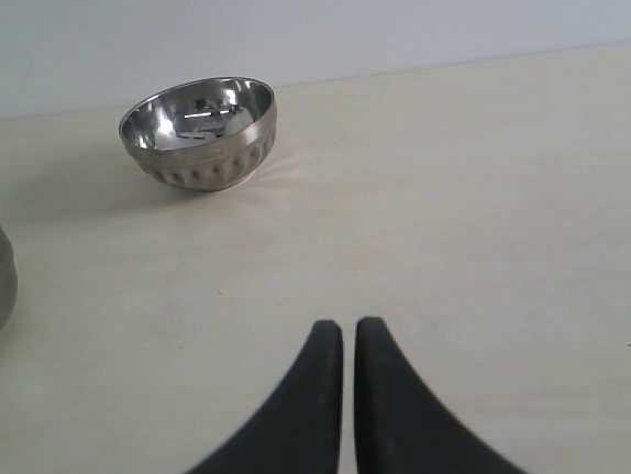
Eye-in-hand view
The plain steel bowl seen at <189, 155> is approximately 12.1 centimeters in width.
